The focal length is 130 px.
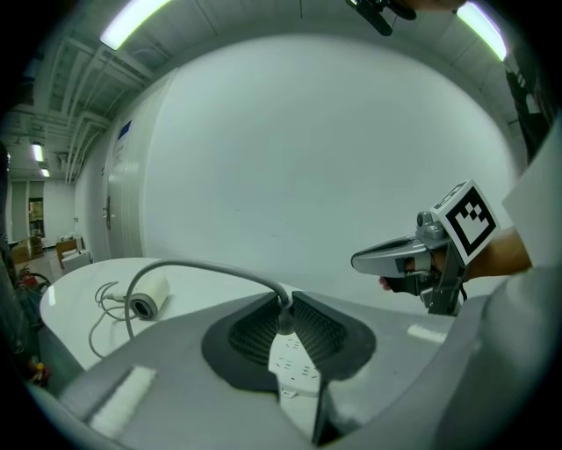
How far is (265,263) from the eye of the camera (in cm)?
49.2

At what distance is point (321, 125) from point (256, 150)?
0.26 metres

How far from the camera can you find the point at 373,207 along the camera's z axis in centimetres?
42.0

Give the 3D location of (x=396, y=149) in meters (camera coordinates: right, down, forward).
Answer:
(0.441, -0.294, 0.378)

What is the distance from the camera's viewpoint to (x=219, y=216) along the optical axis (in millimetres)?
501

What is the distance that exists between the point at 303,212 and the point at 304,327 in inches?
15.46

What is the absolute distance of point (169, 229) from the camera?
0.55 meters

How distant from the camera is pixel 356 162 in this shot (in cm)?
41.1

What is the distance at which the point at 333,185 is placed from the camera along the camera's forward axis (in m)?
0.43

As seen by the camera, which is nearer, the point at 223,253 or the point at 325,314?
the point at 325,314

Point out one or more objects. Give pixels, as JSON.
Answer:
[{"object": "hair dryer", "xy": [147, 299]}, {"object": "cord", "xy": [203, 265]}, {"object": "power strip", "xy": [294, 364]}]

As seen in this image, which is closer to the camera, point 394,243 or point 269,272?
point 394,243

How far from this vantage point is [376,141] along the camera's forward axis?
388 mm

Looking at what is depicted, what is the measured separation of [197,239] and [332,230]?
560mm

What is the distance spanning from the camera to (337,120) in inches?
15.73

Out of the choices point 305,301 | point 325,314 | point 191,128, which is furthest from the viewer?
point 191,128

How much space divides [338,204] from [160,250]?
0.90 meters

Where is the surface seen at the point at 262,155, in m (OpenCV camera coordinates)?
(-0.072, -0.261, 0.453)
